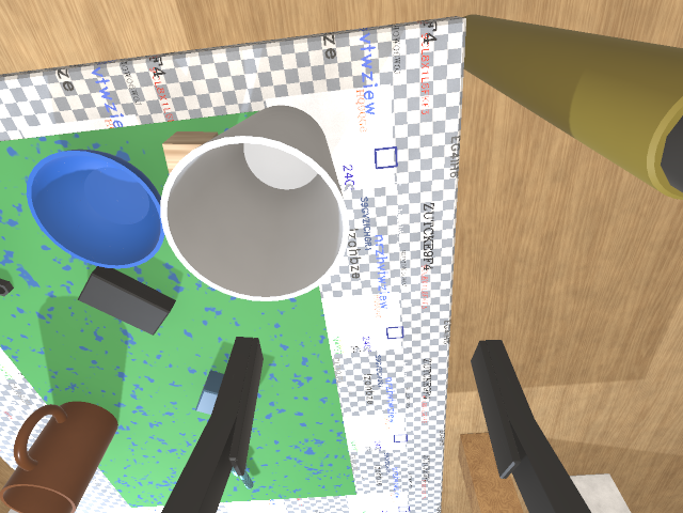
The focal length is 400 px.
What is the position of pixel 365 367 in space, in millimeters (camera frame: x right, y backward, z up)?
(24, -408, -113)

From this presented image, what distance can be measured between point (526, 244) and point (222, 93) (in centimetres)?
95.0

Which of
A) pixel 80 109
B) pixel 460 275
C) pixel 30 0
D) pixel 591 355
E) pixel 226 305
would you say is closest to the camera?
pixel 80 109

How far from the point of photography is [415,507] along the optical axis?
56.7 cm

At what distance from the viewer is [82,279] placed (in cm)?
34.7

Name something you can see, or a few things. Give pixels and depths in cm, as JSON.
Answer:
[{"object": "mug", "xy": [58, 457], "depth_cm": 38.8}, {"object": "bowl", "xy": [96, 207], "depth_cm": 30.5}, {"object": "block", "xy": [126, 299], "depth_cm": 33.6}, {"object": "cup", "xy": [258, 207], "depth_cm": 27.1}, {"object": "nut", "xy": [5, 288], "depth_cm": 34.4}]

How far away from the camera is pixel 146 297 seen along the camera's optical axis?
34.0 cm

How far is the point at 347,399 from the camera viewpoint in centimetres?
43.6

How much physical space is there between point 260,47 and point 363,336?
0.257 meters

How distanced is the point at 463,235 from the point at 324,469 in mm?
686

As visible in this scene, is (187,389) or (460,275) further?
(460,275)

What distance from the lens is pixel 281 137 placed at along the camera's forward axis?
17.6cm

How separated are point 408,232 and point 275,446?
325 millimetres

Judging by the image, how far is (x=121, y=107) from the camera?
269 millimetres

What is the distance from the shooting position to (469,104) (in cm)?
84.2

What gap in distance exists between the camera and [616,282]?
43.28 inches

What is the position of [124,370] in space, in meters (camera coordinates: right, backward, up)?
(-0.222, -0.410, -0.116)

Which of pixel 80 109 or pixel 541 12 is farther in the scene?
pixel 541 12
